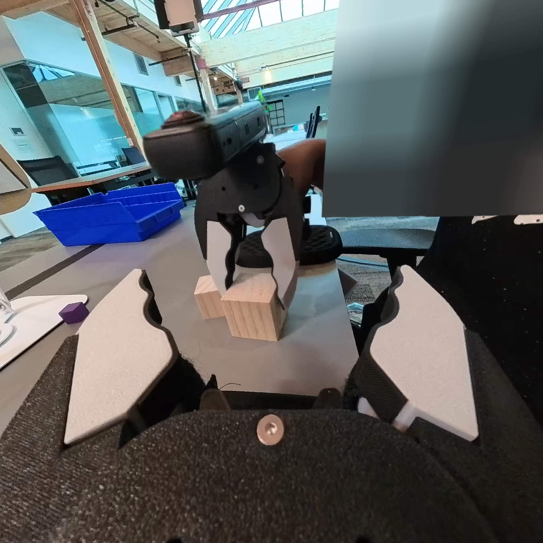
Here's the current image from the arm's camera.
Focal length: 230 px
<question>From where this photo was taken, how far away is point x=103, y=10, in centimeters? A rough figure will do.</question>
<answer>Approximately 425 cm</answer>
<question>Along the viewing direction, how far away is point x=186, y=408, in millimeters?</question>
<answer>Approximately 170 mm</answer>
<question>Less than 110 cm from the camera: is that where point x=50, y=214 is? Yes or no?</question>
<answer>Yes</answer>
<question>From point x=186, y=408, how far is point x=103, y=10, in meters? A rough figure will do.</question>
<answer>Approximately 7.12 m</answer>
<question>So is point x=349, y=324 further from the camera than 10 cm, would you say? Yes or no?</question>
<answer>Yes</answer>
